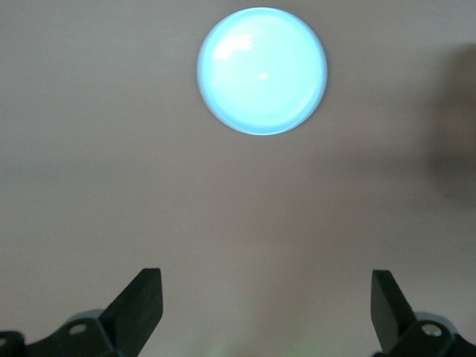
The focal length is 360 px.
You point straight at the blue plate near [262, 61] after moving 3.0 cm left and 16.9 cm up.
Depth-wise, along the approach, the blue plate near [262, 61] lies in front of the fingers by 38.4 cm.
